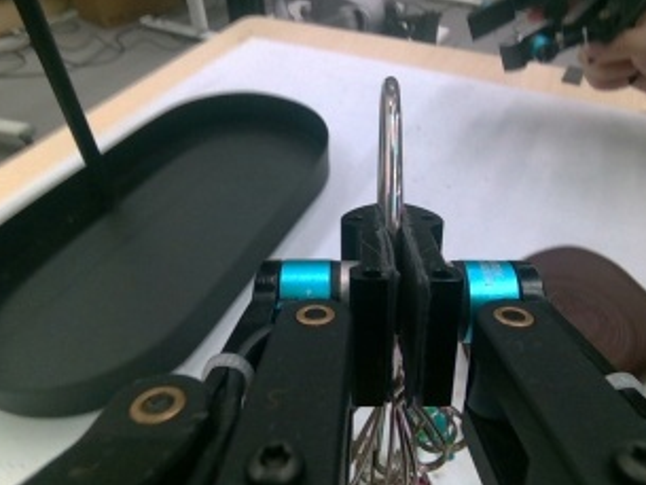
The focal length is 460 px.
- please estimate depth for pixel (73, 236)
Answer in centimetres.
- Roughly 32.5 cm.
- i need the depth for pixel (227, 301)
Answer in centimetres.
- It's roughly 27.4 cm from the lens.
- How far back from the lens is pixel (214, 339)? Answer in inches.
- That's 10.4 in.
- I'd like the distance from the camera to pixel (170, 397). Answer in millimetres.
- Approximately 61 mm.
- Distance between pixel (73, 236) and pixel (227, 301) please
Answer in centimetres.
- I get 13.3 cm.
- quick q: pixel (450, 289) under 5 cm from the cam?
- nope
